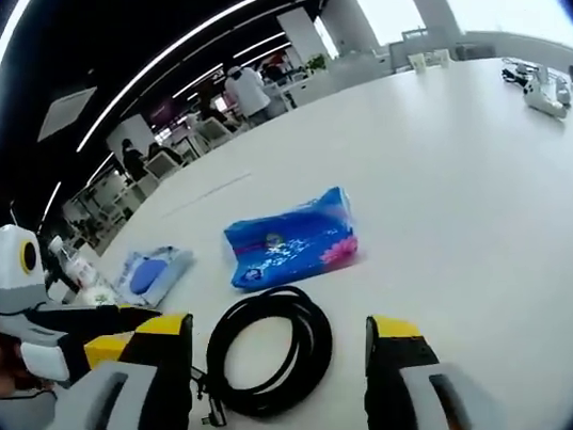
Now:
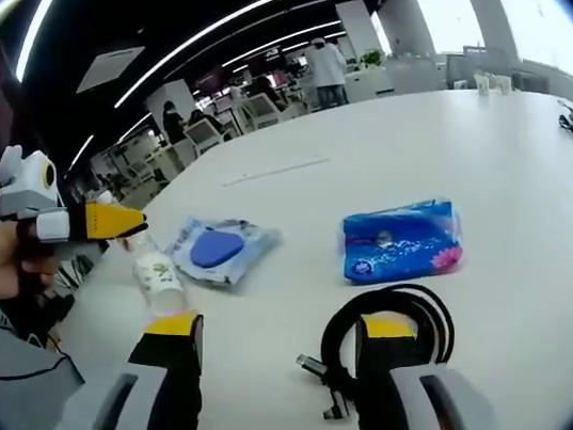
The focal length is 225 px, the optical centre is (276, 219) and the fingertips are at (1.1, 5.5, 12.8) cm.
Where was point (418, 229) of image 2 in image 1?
[308, 225]
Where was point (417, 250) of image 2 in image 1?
[308, 247]
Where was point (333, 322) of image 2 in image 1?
[216, 333]
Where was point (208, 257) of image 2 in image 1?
[140, 285]
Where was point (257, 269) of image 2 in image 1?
[173, 289]
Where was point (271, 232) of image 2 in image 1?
[185, 253]
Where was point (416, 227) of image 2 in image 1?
[306, 223]
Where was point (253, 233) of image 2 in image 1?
[174, 256]
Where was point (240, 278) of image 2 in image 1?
[160, 299]
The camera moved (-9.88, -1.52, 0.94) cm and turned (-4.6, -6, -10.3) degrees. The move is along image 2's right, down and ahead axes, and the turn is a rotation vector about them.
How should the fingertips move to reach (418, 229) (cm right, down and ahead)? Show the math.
Match in image 1: (308, 225)
Lens distortion: too large to triangulate
Depth by eye ~ 20.9 cm
Right of the camera ~ 15.4 cm
Down from the camera ~ 1.2 cm
From the fingertips = (right, down, depth) - fingertips = (15.4, 1.2, 20.9) - (1.1, 5.5, 12.8) = (14.3, -4.3, 8.1) cm
Between the fingers? no
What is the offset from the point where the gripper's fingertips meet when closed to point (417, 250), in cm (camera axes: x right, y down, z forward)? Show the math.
Match in image 1: (308, 247)
Lens distortion: too large to triangulate
Depth by eye ~ 20.0 cm
Right of the camera ~ 14.7 cm
Down from the camera ~ 3.2 cm
From the fingertips = (right, down, depth) - fingertips = (14.7, 3.2, 20.0) - (1.1, 5.5, 12.8) = (13.6, -2.3, 7.2) cm
Between the fingers? no
